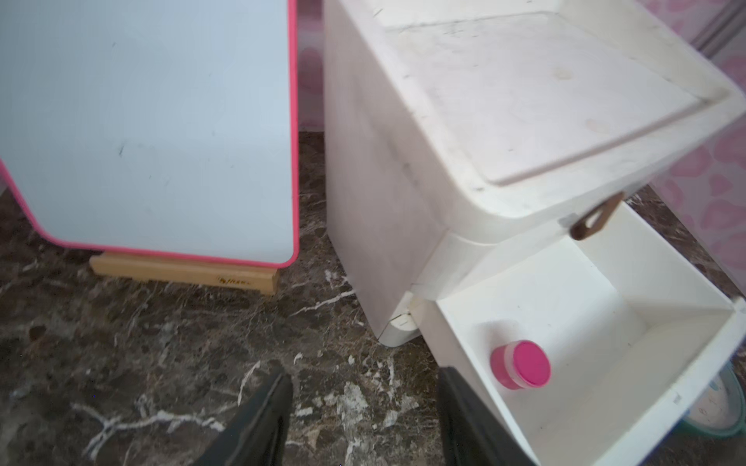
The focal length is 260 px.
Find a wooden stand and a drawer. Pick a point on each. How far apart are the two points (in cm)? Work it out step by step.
Wooden stand: pixel (141, 267), depth ≈ 27.5 cm
Drawer: pixel (635, 327), depth ≈ 27.1 cm
Offset in the image plane ≈ 52.1 cm
Depth offset = 27.5 − 27.1 = 0.4 cm
Straight-line distance = √(offset in the image plane² + depth offset²) = √(52.1² + 0.4²) = 52.1 cm
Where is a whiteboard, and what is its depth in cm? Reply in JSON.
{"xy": [149, 134], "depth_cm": 22.8}
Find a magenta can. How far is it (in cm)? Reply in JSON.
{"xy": [519, 361], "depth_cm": 21.1}
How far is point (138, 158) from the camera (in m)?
0.238
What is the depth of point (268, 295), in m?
0.334
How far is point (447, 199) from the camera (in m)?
0.122
